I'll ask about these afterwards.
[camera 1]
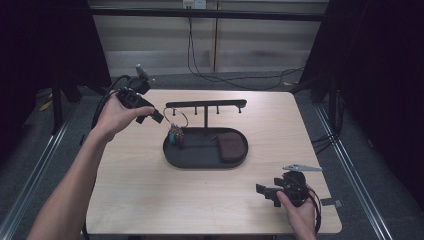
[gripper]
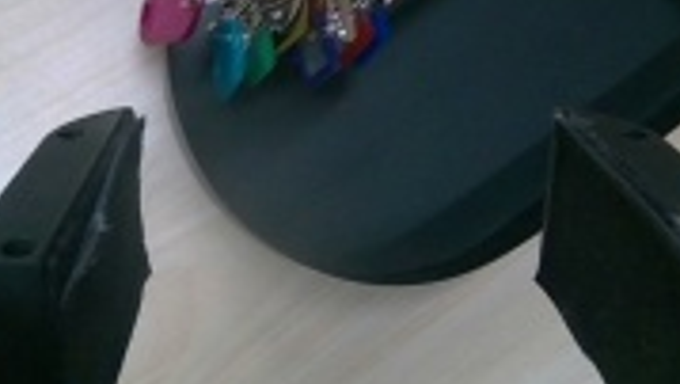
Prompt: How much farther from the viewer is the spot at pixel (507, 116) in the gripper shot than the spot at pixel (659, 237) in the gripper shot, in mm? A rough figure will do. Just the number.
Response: 230

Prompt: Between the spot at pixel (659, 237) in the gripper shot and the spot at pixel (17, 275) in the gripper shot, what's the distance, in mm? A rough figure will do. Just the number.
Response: 58

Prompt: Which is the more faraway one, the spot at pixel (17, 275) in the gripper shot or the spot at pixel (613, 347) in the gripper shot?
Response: spot at pixel (613, 347) in the gripper shot

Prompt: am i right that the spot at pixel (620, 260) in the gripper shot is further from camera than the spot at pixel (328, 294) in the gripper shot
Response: no

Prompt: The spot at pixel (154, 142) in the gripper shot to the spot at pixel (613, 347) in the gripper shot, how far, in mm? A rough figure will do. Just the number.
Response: 213

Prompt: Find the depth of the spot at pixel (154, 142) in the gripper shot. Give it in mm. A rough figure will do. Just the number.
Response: 280

